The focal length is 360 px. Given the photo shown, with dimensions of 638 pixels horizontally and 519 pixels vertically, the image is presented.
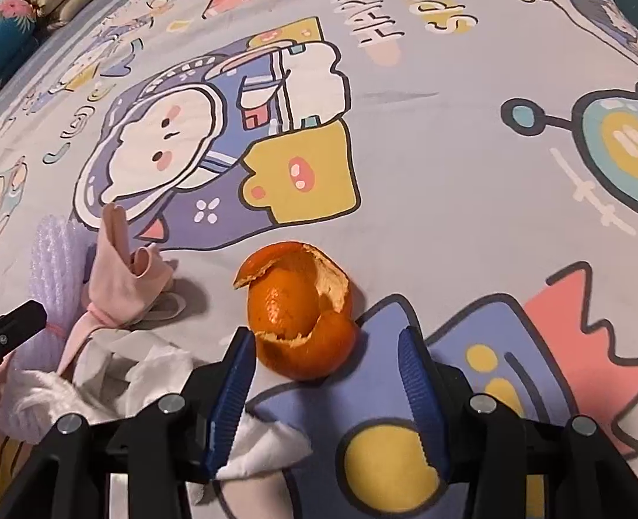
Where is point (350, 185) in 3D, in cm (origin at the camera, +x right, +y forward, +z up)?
(1.7, 19.5, 4.1)

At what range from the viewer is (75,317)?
17.6cm

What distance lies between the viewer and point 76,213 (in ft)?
0.857

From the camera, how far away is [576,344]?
12.5 centimetres

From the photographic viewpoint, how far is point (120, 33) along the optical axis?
48.9 cm

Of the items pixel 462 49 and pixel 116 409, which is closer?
pixel 116 409

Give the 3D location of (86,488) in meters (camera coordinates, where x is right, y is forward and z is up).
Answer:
(-0.049, 0.052, -0.049)

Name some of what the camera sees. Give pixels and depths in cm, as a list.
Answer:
- bed (446, 144): 18.9 cm
- tissue (96, 383): 15.2 cm

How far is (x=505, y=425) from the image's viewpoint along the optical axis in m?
0.068

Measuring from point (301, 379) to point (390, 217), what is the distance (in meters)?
0.091

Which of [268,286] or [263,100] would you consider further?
[263,100]

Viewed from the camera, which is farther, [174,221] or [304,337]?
[174,221]

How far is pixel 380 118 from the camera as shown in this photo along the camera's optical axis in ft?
0.692

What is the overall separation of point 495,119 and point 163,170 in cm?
23.4

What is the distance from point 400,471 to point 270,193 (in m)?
0.162

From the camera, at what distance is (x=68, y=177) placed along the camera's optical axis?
0.296 m

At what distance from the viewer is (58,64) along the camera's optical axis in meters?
0.567

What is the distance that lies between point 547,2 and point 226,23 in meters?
0.364
